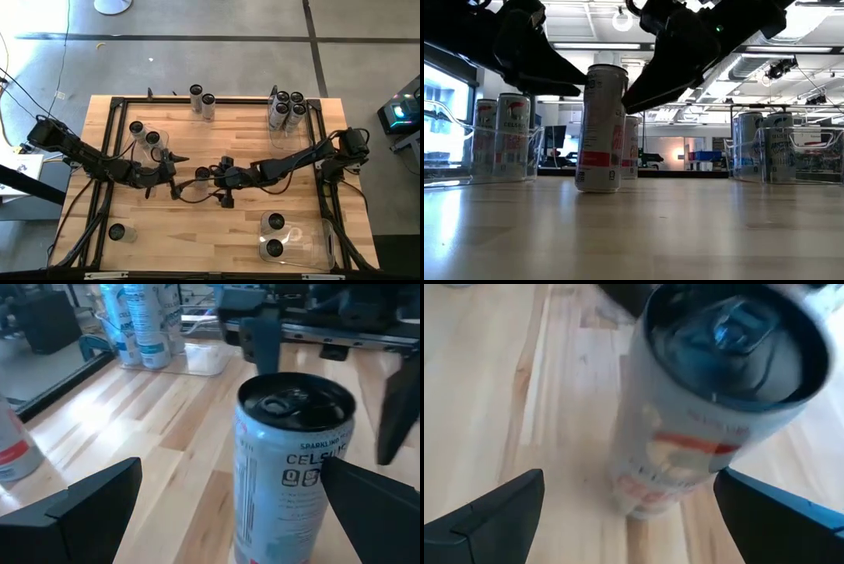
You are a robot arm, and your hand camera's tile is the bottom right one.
Q1. Calculate the tool-frame translation, excluding approach, that aligns the gripper with the can at (711, 407).
A1. 2.0cm right, then 3.4cm up.

Q2. Need depth of the can at (711, 407) from the camera.
A2. 8.0cm.

